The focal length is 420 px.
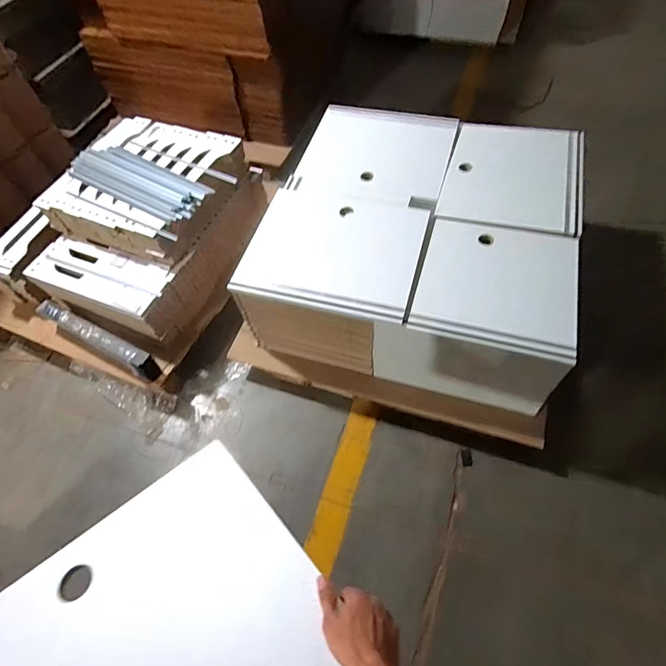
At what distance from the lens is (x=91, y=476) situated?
160.5cm

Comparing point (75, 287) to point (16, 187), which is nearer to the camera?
point (75, 287)

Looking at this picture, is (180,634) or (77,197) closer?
(180,634)

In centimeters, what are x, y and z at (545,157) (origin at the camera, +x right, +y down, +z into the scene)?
(78.0, -64.3, 154.5)

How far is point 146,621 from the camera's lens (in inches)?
24.15

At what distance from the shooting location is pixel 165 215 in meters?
1.521

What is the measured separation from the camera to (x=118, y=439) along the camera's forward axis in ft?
5.404

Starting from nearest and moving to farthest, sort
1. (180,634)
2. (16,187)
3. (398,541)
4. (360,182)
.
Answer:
1. (180,634)
2. (398,541)
3. (360,182)
4. (16,187)

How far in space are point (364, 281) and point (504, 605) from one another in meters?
1.136

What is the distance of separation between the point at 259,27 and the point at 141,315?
55.44 inches

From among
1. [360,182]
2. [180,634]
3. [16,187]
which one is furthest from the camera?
[16,187]

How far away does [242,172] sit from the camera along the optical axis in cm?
180.1

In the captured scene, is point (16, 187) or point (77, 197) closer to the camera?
point (77, 197)

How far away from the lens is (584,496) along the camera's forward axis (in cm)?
154.4

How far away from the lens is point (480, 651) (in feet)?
4.447

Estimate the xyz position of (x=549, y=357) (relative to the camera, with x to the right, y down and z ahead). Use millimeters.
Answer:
(651, 73, 1269)

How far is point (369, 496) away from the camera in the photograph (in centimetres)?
149.9

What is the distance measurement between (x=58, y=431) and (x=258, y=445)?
2.696 feet

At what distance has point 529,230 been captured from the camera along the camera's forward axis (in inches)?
57.71

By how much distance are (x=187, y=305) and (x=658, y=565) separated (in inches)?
73.86

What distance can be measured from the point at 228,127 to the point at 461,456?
2.065m

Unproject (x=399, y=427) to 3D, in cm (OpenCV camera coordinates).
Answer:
(25.1, 35.5, 158.1)

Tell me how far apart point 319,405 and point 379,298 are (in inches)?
22.81
